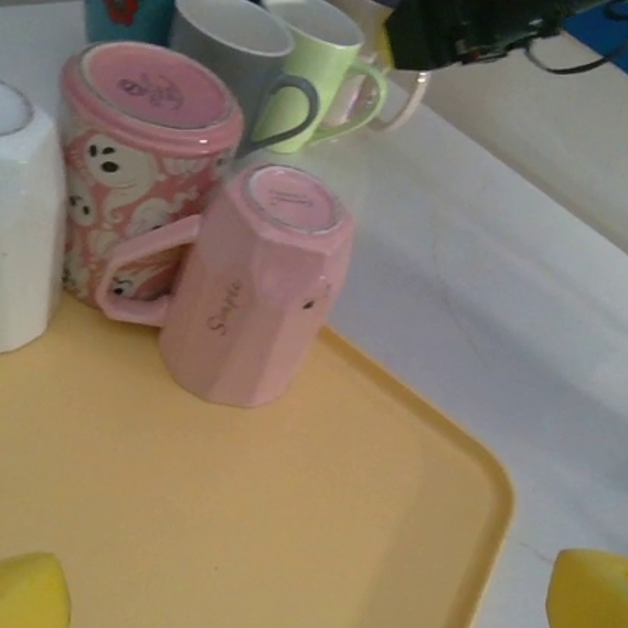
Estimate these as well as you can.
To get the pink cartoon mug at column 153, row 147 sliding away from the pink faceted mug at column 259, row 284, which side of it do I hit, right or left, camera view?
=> right
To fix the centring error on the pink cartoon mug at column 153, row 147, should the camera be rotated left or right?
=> left
